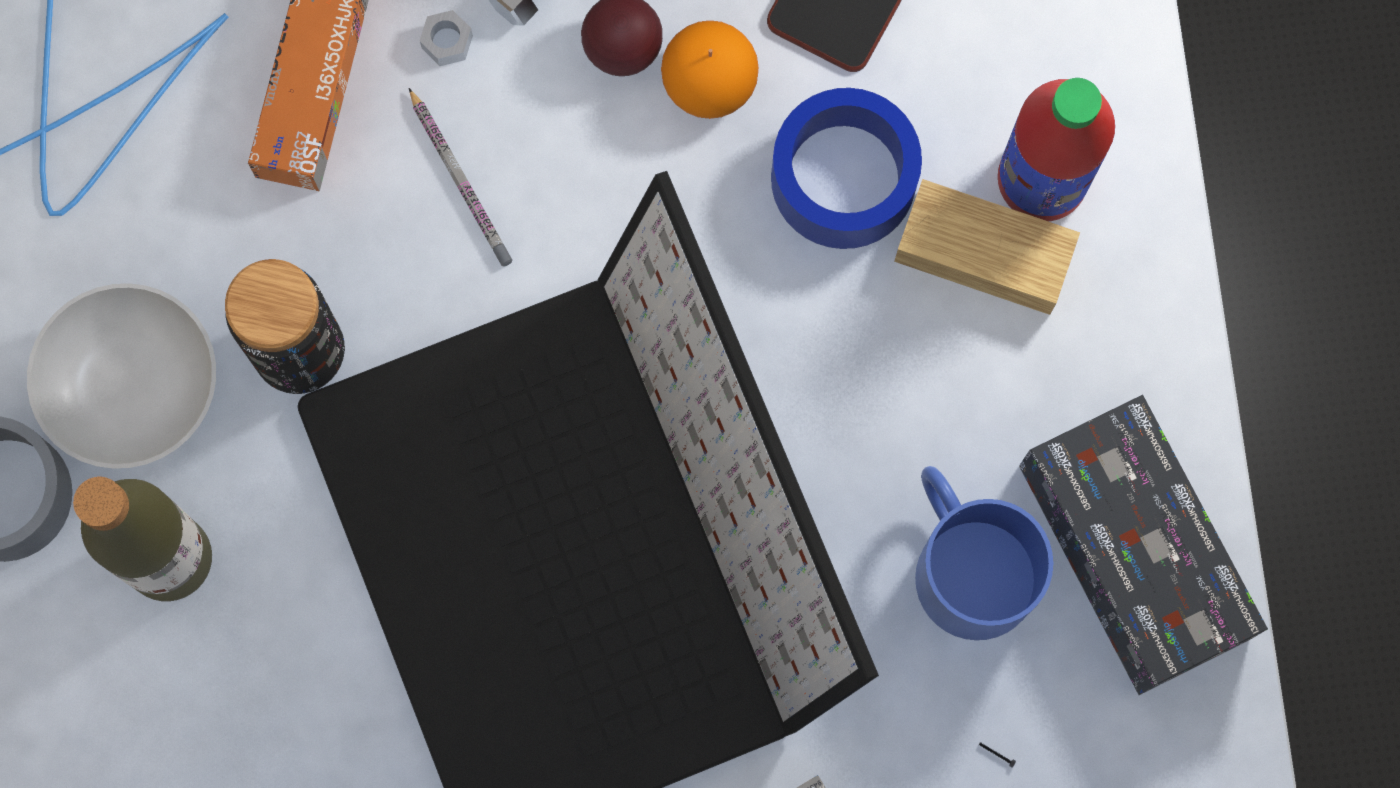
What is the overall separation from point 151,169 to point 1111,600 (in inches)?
28.45

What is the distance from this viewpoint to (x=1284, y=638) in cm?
256.1

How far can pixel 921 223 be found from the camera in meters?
1.917

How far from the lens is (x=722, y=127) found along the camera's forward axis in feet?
6.448

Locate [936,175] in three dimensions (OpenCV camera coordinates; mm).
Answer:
(165, -152, 1959)

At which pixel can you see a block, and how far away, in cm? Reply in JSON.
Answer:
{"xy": [987, 247], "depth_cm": 191.4}

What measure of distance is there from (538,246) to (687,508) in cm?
21.3

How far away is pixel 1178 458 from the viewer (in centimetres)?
192.0

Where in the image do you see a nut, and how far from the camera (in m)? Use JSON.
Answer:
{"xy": [444, 23], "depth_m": 1.968}

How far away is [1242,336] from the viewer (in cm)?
261.7

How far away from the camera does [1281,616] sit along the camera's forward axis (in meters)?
2.565

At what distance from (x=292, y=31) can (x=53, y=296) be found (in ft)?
0.807

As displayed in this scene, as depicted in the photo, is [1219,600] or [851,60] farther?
[851,60]

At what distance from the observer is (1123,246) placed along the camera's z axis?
6.397 ft

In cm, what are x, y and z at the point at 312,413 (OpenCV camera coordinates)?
(-26.3, 1.3, 191.0)

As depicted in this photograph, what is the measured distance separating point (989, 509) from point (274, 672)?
49.0cm

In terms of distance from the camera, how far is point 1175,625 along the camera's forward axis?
183.4cm

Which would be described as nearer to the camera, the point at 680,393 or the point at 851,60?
the point at 680,393
